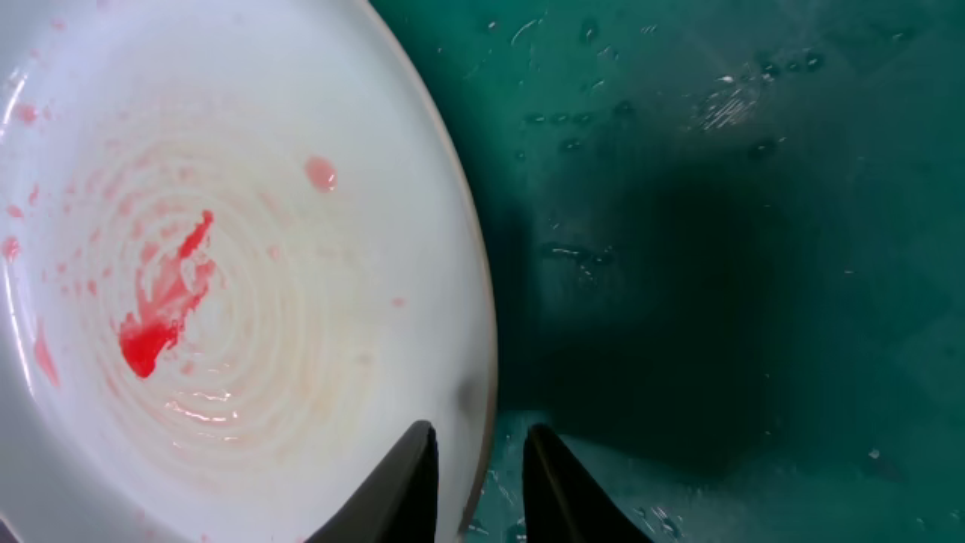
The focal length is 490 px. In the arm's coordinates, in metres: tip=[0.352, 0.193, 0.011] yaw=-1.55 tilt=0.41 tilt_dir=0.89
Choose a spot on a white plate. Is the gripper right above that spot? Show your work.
White plate: pixel (226, 272)
Going straight down, the gripper lands at: (495, 421)
Offset right in the picture: about -0.072 m
Offset up in the picture: about 0.029 m
Picture right, in the arm's axes = (cos(yaw), sin(yaw)) = (cos(-1.55), sin(-1.55)) = (0.021, -1.000)
Picture up, in the arm's axes = (-sin(yaw), cos(yaw)) = (1.000, 0.021)
Move = offset right * picture right + offset up * picture up = -0.072 * (0.021, -1.000) + 0.029 * (1.000, 0.021) = (0.027, 0.073) m
Target = tip + move = (0.352, 0.193) + (0.027, 0.073) = (0.379, 0.266) m
Distance to move = sqrt(0.027^2 + 0.073^2) = 0.078 m
Lined up (within 0.02 m)? 0.078 >= 0.02, so no
